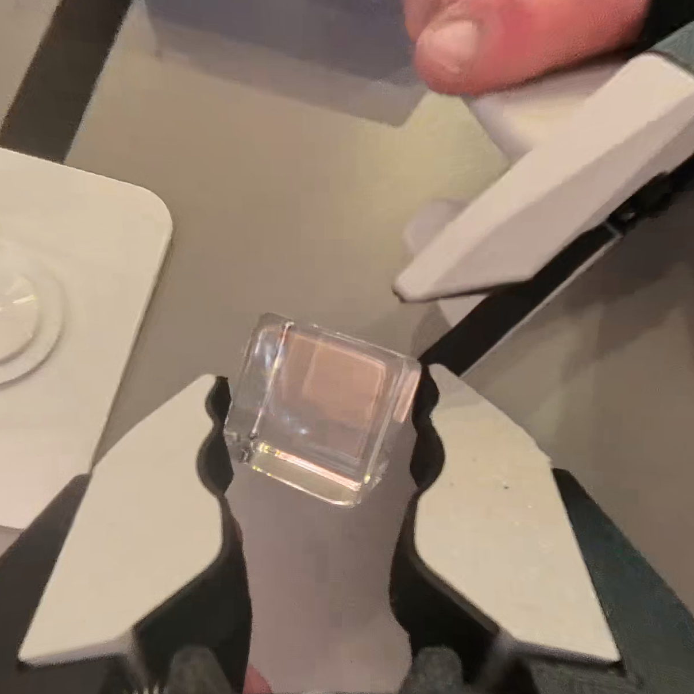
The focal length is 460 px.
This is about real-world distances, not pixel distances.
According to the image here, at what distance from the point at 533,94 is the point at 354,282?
221 mm

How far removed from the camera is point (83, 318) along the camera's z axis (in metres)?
0.284

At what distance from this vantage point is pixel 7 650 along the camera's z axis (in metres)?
0.052

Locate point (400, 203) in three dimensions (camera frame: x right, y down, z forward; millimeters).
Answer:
(35, -99, 355)

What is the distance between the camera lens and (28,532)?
70 millimetres

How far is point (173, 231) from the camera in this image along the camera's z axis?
31.7cm

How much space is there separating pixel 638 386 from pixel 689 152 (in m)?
0.261

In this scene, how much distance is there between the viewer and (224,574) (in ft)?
0.214

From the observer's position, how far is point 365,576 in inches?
10.47

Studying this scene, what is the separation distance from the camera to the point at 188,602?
6.0 cm

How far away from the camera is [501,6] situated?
4.18 inches

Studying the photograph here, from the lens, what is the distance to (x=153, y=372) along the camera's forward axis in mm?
284

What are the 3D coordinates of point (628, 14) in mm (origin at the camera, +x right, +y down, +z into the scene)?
(58, -67, 112)

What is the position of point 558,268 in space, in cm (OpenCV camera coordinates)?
(7.0, -2.4, 16.6)

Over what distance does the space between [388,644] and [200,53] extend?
1.396 feet

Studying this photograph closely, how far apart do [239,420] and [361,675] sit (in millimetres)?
229
